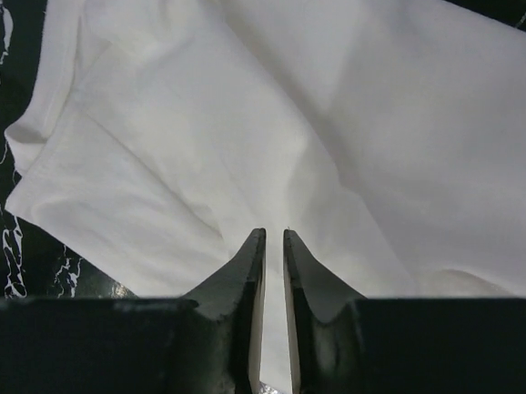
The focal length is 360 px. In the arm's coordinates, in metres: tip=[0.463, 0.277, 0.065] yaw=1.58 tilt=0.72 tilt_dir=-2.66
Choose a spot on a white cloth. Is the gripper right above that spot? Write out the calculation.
White cloth: at (338, 105)
Going straight down, the gripper lands at: (299, 212)
Gap right in the picture ≈ 0.016 m
Gap up in the picture ≈ 0.053 m
Picture right, in the arm's axes = (cos(yaw), sin(yaw)) = (cos(1.58), sin(1.58)) = (-0.009, 1.000)
Picture up, in the arm's axes = (-sin(yaw), cos(yaw)) = (-1.000, -0.009)
Move = gap right × picture right + gap up × picture up = 0.016 × (-0.009, 1.000) + 0.053 × (-1.000, -0.009) = (-0.053, 0.016) m
Target = tip + move = (0.463, 0.277) + (-0.053, 0.016) = (0.410, 0.293) m
Length of the move = √((-0.053)² + 0.016²) = 0.055 m
Lined up (within 0.02 m)? 0.055 ≥ 0.02, so no
